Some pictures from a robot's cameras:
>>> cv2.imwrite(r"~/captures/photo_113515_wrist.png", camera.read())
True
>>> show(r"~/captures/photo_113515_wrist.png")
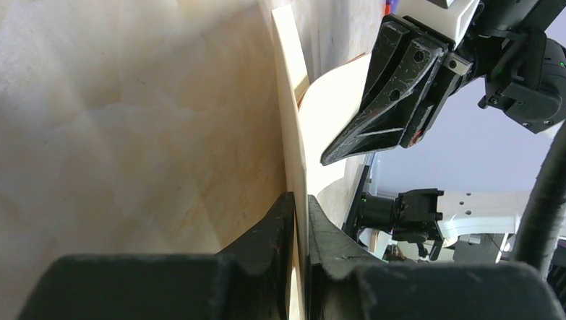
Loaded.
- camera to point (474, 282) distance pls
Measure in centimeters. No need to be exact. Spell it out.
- three centimetres
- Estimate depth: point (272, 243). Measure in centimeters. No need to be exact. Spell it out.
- eight centimetres
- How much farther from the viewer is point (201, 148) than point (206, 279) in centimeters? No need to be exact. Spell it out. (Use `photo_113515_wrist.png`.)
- ten centimetres
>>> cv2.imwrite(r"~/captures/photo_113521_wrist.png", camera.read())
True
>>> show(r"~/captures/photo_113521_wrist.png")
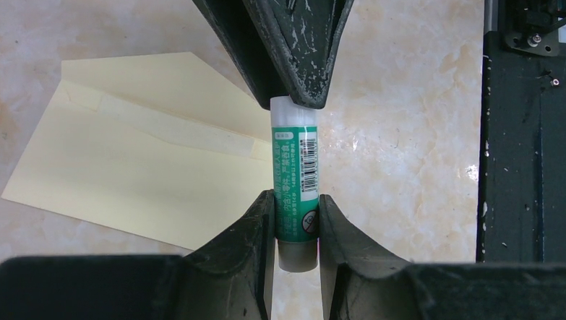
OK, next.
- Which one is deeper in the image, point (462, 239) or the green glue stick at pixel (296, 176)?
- point (462, 239)
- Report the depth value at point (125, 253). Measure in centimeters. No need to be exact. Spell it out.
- twenty-six centimetres
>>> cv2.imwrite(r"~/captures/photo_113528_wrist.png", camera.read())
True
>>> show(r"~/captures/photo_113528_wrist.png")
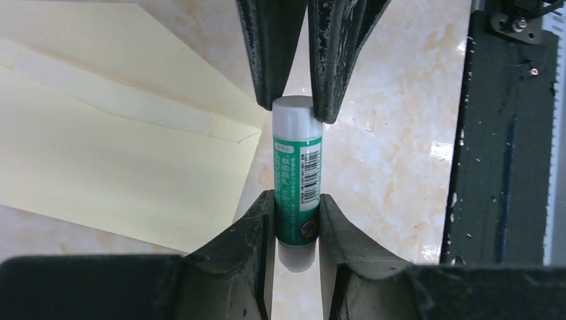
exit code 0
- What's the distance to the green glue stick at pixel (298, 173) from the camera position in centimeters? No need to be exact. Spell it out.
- twelve centimetres
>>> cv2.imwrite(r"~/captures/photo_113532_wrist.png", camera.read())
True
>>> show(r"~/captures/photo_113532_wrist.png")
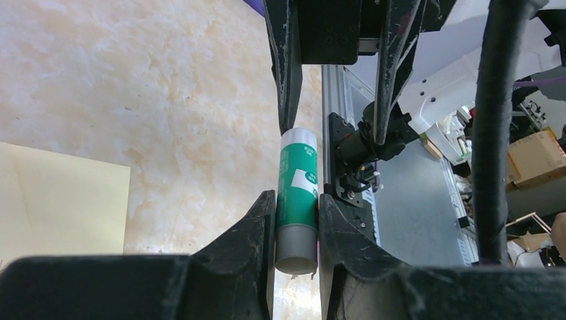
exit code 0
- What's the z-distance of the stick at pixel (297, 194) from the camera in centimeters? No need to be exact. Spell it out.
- fourteen centimetres
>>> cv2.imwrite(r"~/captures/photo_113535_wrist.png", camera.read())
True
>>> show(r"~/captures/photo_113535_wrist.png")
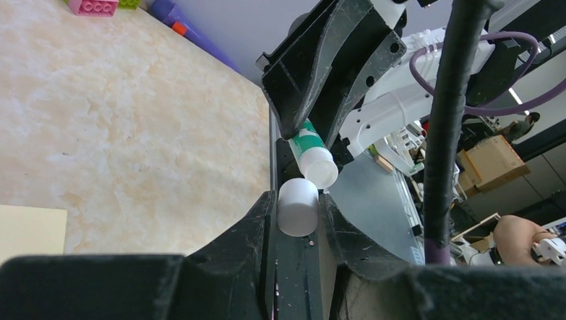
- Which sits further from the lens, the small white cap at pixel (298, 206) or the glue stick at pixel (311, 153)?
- the glue stick
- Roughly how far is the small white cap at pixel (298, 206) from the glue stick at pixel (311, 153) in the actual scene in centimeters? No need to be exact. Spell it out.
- four centimetres
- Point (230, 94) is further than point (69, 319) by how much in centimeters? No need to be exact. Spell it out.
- sixty-three centimetres
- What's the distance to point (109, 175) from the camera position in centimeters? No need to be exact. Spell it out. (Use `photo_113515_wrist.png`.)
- ten centimetres
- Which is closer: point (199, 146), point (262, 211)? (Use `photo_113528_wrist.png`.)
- point (262, 211)
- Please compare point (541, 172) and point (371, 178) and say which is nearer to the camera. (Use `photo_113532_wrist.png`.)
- point (371, 178)
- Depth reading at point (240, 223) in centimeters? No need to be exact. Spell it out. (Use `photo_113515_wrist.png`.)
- eighteen centimetres
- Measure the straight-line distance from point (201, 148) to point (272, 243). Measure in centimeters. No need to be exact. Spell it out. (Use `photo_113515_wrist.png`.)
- seven centimetres
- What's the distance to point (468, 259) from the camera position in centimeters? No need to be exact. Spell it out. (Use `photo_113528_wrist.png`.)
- twenty-nine centimetres
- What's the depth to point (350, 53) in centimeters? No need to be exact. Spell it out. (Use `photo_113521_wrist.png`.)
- thirty-three centimetres
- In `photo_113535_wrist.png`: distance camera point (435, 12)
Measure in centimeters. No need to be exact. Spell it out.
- seventy centimetres
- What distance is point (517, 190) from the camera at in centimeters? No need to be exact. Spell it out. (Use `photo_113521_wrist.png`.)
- thirty-one centimetres
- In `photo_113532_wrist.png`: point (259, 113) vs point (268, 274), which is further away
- point (259, 113)
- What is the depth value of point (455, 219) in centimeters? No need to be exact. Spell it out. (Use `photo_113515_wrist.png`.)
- forty-seven centimetres
